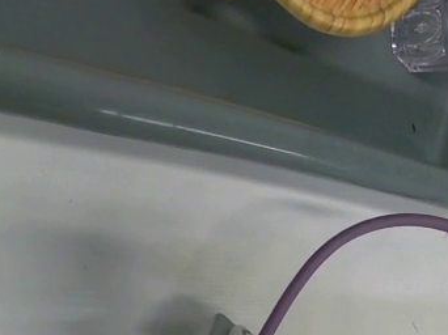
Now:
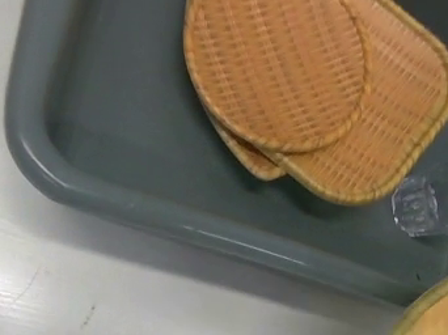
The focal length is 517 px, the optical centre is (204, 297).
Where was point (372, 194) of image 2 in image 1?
[380, 17]
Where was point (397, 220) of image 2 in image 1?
[395, 48]
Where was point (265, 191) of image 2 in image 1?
[219, 13]
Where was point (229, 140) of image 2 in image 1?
out of view
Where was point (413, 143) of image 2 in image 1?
out of view
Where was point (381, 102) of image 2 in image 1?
out of view
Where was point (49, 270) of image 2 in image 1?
out of view
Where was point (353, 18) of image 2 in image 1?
out of view
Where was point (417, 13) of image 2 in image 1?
out of view
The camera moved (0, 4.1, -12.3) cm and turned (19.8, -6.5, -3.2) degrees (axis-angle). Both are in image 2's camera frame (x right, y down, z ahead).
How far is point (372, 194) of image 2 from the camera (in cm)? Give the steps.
Same point in image 1: (380, 17)
Lens distortion: too large to triangulate
Depth ≈ 45.3 cm
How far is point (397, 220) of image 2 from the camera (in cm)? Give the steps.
Same point in image 1: (395, 48)
Lens distortion: small
Without the rotation = (395, 48) rotated by (-19.8, 6.5, 3.2) degrees = (452, 249)
Parallax in x = 452 - 397 = 55 px
Pixels from centre = 452 - 204 = 248 px
Depth = (focal length * move right - pixels from centre * move ahead) / parallax = (517 * 0 - 248 * (-12.3)) / 55 = (0 - (-3050.4)) / 55 = 3050.4 / 55 = 55.5 cm
